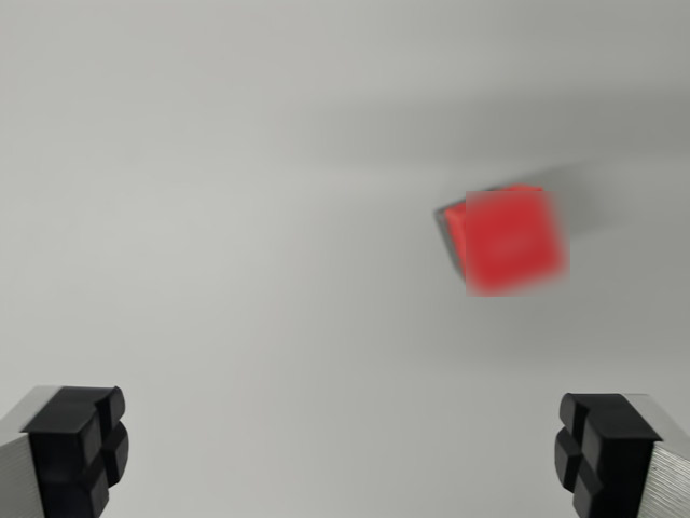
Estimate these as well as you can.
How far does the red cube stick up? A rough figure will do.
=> 108 millimeters.
